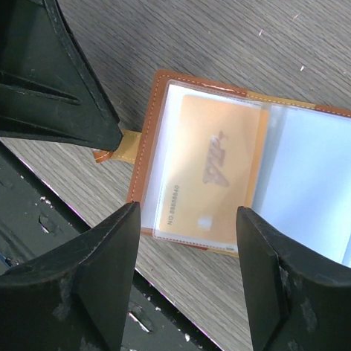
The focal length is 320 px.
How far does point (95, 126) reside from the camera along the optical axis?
0.179 m

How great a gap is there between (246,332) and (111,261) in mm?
147

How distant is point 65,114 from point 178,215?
8.8cm

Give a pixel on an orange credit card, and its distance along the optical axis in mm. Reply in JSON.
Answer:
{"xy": [212, 172], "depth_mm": 200}

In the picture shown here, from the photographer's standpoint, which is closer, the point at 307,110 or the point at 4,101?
the point at 4,101

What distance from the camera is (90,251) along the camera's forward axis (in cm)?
9.2

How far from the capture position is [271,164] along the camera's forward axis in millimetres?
194

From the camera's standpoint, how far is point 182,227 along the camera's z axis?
0.202 m

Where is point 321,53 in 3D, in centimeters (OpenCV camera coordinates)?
(8.9, -7.5, 19.2)

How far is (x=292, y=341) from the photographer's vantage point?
0.219ft

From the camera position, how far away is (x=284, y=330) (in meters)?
0.072

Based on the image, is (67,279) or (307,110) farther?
(307,110)

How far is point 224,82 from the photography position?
20.7cm

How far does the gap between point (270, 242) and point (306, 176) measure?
108 mm

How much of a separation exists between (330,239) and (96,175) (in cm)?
15.9

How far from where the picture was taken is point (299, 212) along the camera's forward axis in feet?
0.627

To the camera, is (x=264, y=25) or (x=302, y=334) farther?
(x=264, y=25)

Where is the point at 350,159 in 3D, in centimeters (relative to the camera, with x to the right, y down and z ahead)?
(10.3, -0.9, 18.3)
